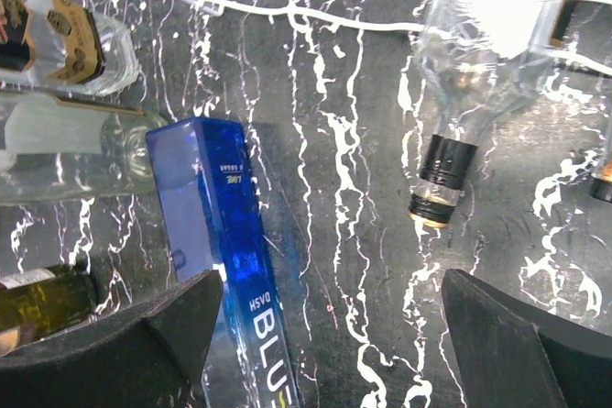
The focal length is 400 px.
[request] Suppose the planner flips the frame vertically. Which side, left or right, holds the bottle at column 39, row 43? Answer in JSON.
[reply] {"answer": "left"}
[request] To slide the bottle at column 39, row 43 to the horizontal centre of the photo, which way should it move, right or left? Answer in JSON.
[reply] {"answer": "right"}
